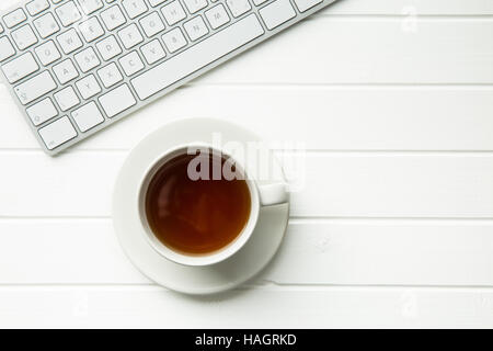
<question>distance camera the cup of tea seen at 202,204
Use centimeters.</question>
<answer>61.2</answer>
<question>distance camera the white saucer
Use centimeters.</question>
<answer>61.5</answer>
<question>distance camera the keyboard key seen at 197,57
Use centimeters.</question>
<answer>62.8</answer>
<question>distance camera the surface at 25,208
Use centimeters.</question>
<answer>64.2</answer>
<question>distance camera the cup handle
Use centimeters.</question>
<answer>57.0</answer>
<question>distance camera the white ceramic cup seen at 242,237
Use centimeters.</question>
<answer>58.2</answer>
